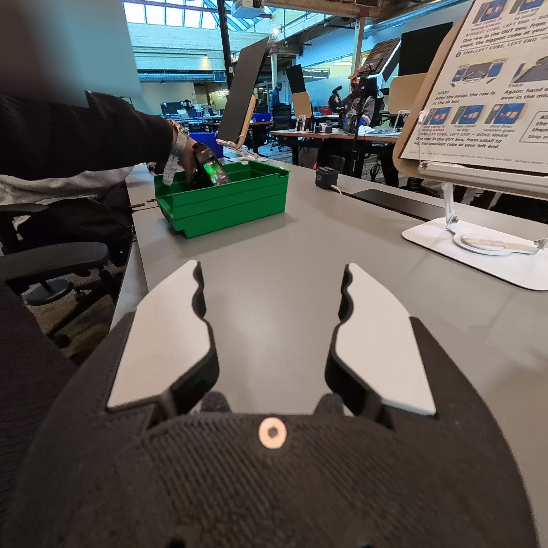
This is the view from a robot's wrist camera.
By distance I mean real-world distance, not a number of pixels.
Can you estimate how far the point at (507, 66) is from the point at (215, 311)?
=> 51.0 centimeters
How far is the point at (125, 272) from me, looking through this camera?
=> 48.9 centimeters
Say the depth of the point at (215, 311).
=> 32.2 centimeters
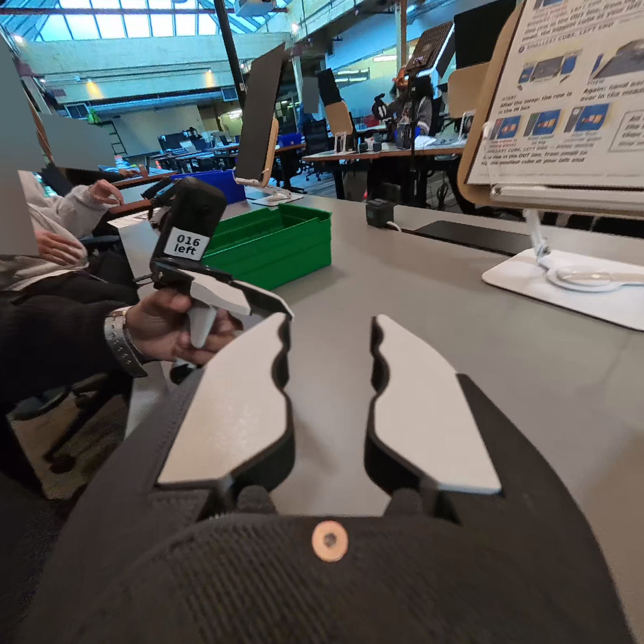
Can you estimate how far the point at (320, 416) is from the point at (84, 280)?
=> 89.6 centimeters
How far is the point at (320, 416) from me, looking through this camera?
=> 30.4 centimeters
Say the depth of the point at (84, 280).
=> 87.1 centimeters
